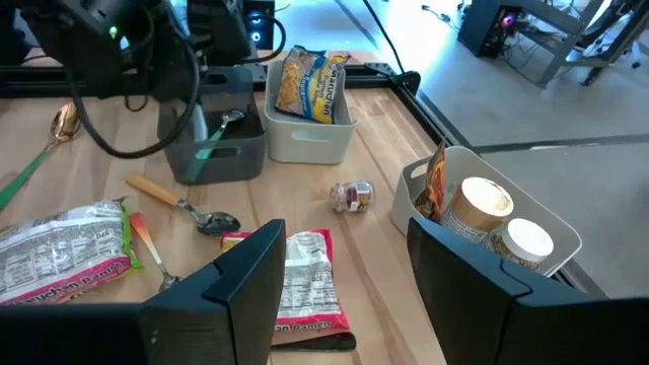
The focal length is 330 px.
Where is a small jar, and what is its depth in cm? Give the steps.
Pixel: (352, 196)
Edge pixels: (330, 196), (372, 196)
Size in pixels = 372 - 330 = 42 px
True size ≈ 5.7 cm
Depth = focal length * true size / size in pixels = 330 * 5.7 / 42 = 44.8 cm
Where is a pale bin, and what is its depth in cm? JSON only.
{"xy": [305, 137], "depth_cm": 48.7}
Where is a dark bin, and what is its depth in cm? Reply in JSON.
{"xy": [238, 163], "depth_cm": 46.3}
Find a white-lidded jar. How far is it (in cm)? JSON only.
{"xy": [527, 241], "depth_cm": 32.4}
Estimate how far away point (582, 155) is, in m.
2.250
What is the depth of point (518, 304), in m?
0.061
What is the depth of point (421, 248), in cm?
10.5
